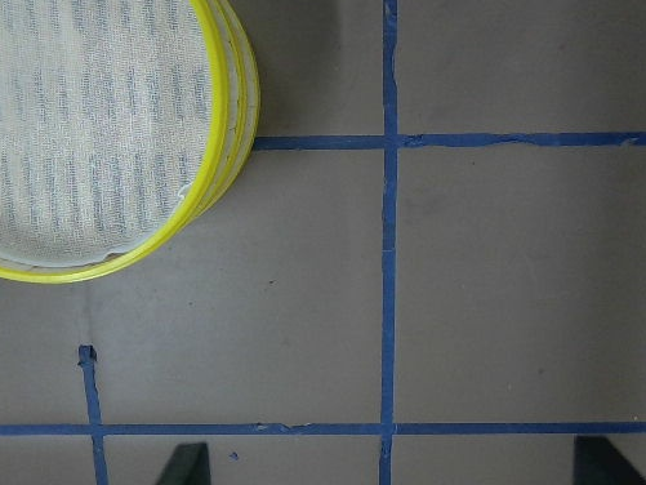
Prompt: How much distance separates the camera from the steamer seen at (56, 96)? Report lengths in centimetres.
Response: 36.4

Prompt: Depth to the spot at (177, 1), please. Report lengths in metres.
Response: 0.346

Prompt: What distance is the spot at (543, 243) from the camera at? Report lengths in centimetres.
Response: 46.0

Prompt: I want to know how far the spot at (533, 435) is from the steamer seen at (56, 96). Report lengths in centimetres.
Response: 44.0

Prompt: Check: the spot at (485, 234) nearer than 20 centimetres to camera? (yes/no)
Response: no

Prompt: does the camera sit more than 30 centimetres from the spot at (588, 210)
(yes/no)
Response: yes

